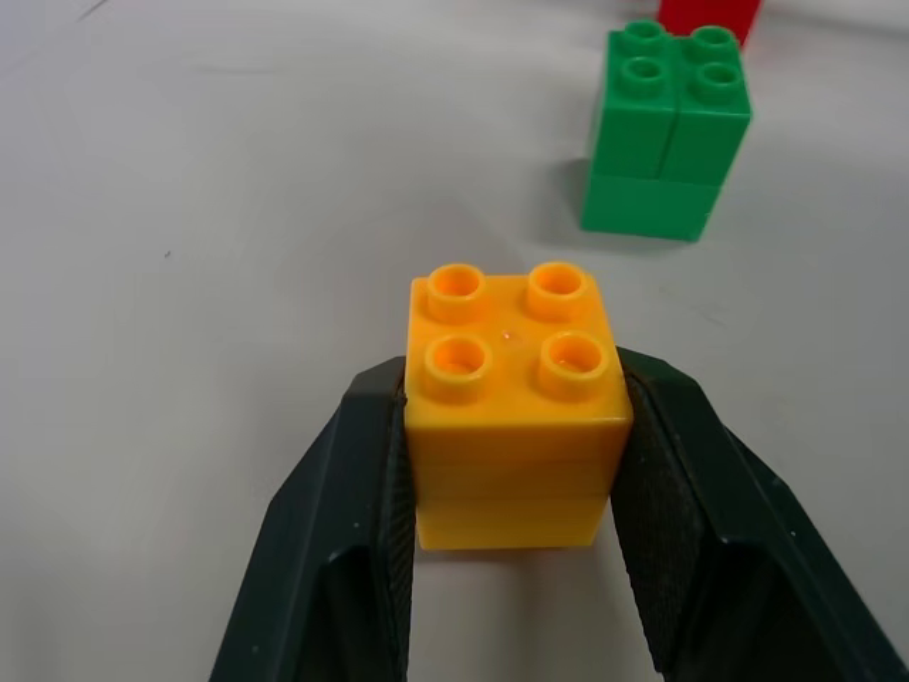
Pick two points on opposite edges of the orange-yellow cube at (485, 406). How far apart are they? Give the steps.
True size: about 3.0 cm
Edges: (406, 408), (631, 405)
Size in the image = sqrt((631 - 406)^2 + (408 - 405)^2) = 225 px
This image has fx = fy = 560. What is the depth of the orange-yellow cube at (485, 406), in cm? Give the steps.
Depth = focal length * true size / size in the image = 560 * 3.0 / 225 = 7.5 cm
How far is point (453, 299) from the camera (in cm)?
8.4
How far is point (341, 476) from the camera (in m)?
0.063
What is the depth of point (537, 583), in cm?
8.8
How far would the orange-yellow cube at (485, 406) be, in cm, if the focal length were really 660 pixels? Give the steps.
Depth = focal length * true size / size in the image = 660 * 3.0 / 225 = 8.8 cm
